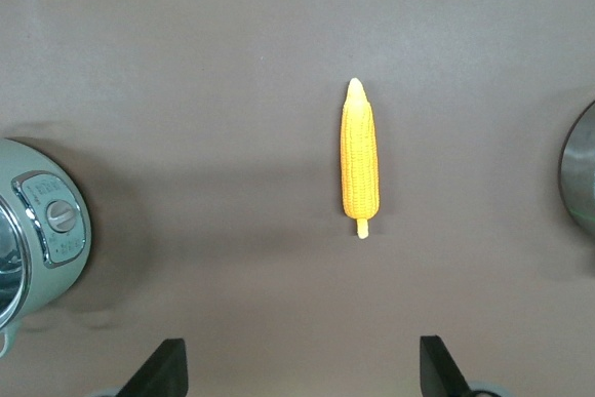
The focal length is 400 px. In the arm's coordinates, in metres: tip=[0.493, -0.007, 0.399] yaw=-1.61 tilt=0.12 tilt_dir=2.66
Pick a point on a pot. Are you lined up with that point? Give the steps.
Pot: pixel (36, 228)
Going straight down, the gripper lands at: (334, 177)
Error right in the image ≈ -0.347 m
Error up in the image ≈ -0.040 m
Image right, in the arm's axes = (cos(yaw), sin(yaw)) = (cos(-1.61), sin(-1.61)) = (-0.039, -0.999)
Image up, in the arm's axes = (-sin(yaw), cos(yaw)) = (0.999, -0.039)
Move = error right · image right + error up · image up = -0.347 · (-0.039, -0.999) + (-0.040) · (0.999, -0.039) = (-0.026, 0.348) m
Goal = tip + move = (0.493, -0.007) + (-0.026, 0.348) = (0.467, 0.341) m
Length of the move = √((-0.026)² + 0.348²) = 0.349 m
Lined up (within 0.02 m)? 0.349 ≥ 0.02, so no
